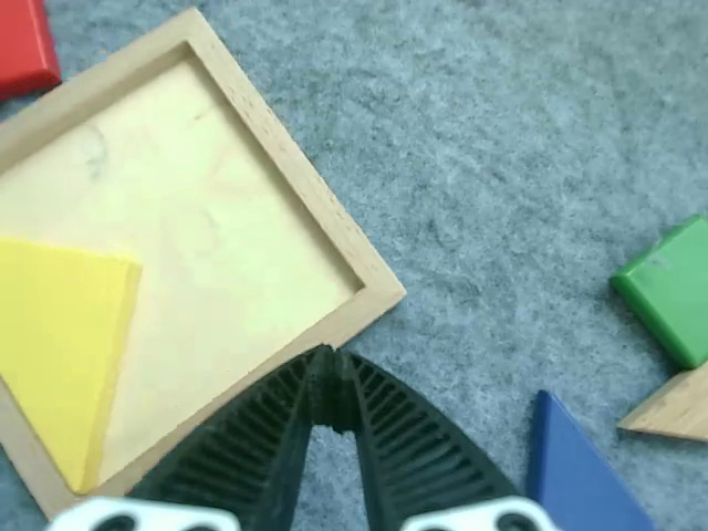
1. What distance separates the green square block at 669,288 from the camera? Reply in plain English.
0.155 m.
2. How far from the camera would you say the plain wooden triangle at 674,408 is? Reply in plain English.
The plain wooden triangle at 674,408 sits about 0.148 m away.
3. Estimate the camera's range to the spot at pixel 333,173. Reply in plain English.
The spot at pixel 333,173 sits about 0.170 m away.
